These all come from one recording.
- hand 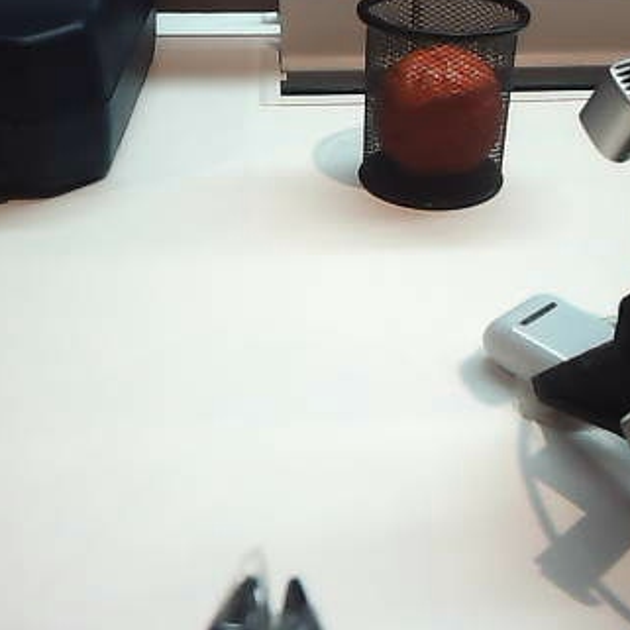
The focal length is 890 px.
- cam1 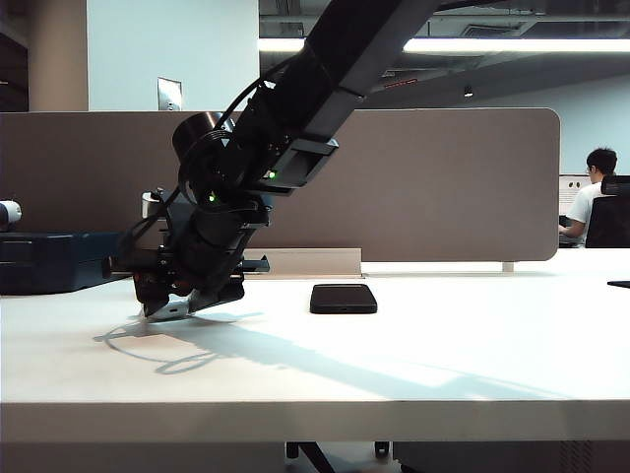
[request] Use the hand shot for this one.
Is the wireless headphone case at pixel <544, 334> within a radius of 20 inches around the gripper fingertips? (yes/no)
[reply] Yes
